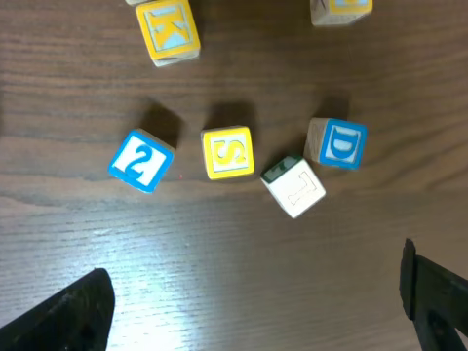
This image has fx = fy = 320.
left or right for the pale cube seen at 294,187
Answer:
Right
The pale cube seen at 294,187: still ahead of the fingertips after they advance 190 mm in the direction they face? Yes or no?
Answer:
No
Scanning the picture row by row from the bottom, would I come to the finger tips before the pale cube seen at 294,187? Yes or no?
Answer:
Yes
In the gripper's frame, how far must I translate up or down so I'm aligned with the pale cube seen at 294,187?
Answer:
25 mm down
